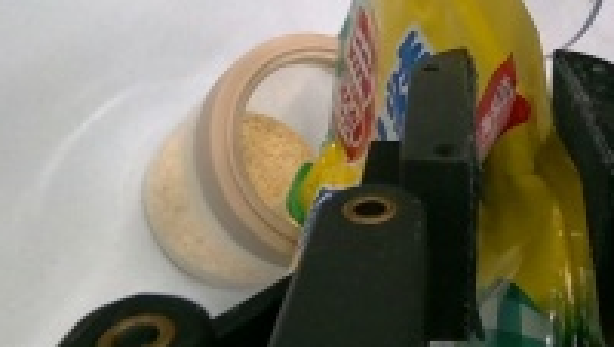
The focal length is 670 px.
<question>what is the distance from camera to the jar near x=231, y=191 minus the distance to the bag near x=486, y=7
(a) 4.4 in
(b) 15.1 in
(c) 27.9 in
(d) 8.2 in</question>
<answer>(a)</answer>
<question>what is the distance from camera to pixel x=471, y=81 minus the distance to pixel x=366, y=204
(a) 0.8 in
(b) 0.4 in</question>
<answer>(a)</answer>
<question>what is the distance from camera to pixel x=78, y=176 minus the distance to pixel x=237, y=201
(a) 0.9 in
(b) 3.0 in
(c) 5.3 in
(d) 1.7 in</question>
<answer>(b)</answer>
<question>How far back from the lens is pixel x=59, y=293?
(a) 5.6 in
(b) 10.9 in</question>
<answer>(b)</answer>
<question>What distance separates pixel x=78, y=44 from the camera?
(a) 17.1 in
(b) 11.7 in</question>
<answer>(b)</answer>
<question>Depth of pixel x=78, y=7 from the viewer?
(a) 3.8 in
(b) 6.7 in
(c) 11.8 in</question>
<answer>(c)</answer>
